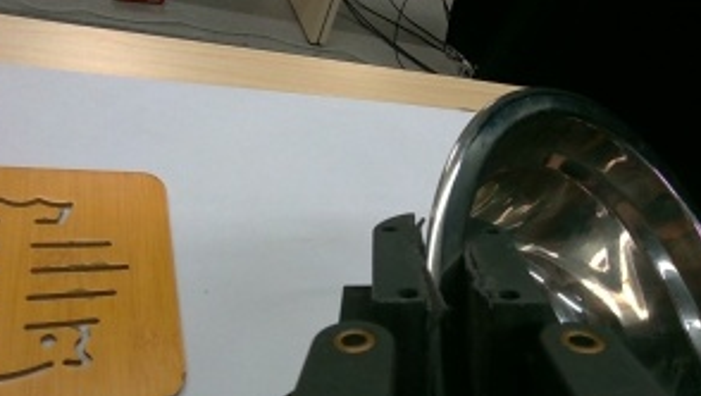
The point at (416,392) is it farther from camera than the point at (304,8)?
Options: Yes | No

No

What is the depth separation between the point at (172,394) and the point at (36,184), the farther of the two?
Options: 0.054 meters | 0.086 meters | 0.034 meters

0.054 meters

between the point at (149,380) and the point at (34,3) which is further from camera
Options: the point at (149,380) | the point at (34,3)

the point at (34,3)

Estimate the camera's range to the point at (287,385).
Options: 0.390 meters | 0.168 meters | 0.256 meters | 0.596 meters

0.256 meters

